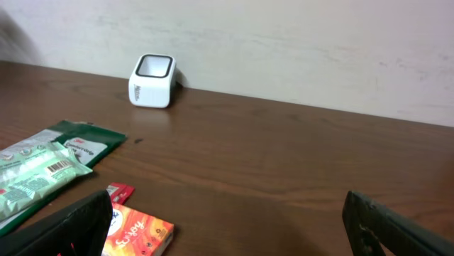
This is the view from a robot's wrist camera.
A lid slides in horizontally and hides the small white scanner at 152,79 only after hiding the packet at 37,173. From which side of the image does it enter: right or left?
(A) right
(B) left
-> (B) left
If this photo were flipped horizontally, which side of the small white scanner at 152,79 would the barcode at 64,163 appear on, left or right?
(A) right
(B) left
-> (A) right
Would the camera flash's light be weaker by the time it reached the small white scanner at 152,79 than at the packet at 37,173?
(A) no
(B) yes
-> (B) yes
Suppose a robot must pull the packet at 37,173, not push it, so it ends up further off-centre in the image. Which side of the packet at 37,173 should the gripper hold, left or right?
(A) right
(B) left
-> (B) left
If y coordinates were measured upward from the bottom edge of the photo, which of the small white scanner at 152,79 or the barcode at 64,163 would have the larger y?
(A) the barcode
(B) the small white scanner
-> (B) the small white scanner
